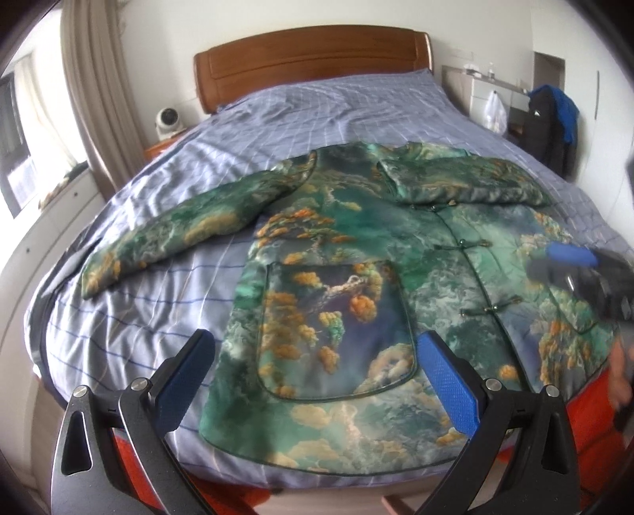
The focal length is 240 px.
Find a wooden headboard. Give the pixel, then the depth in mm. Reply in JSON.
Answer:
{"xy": [312, 67], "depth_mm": 1314}

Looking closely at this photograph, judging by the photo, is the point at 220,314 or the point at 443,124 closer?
the point at 220,314

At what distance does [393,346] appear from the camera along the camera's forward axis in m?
0.196

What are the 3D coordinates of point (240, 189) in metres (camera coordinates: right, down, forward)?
(-0.129, -0.128, 0.397)

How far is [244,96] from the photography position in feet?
4.678

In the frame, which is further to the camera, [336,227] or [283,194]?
[283,194]

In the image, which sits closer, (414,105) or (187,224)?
(187,224)

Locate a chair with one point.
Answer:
[550, 123]

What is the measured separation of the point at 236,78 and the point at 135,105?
1.039 metres

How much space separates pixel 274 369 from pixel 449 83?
224.8cm

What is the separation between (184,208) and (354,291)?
1.140 feet

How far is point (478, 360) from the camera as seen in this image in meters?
0.168

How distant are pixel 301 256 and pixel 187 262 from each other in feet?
0.590

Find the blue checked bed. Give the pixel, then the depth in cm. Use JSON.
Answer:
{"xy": [166, 317], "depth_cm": 27.3}

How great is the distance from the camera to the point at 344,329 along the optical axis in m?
0.213

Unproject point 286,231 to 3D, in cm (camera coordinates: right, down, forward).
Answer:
(-3.8, -4.1, 31.6)

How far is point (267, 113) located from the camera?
103.9cm

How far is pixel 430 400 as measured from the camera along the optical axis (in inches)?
6.15

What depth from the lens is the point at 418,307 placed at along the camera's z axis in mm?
219

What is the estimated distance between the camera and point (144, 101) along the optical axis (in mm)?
1392
